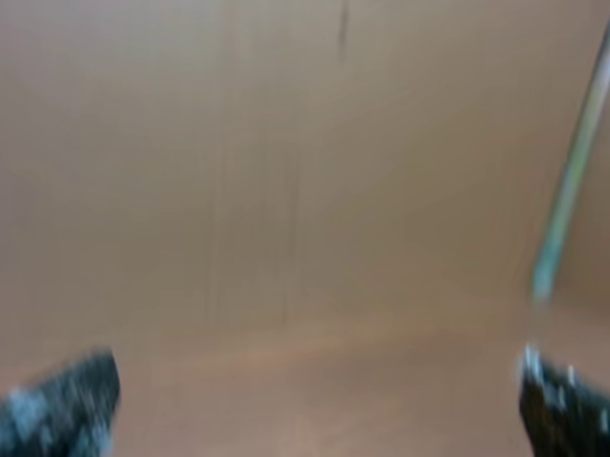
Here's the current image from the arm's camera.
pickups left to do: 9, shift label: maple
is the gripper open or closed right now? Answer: it's open, with a wide gap between its two dark fingers.
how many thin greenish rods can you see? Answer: there's just one, over on the right side.
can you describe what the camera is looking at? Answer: it's a blurry view of a mostly bare beige and brownish background, with a thin pale teal rod slanting down on the right. dark gripper fingers poke in at the two bottom corners.
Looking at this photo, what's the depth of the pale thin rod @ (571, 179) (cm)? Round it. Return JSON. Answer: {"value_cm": 99}
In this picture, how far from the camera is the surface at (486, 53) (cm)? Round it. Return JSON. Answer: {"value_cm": 78}
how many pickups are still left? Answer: there are 9 pickups left to do.
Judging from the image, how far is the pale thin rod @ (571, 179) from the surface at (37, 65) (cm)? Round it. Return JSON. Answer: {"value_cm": 110}
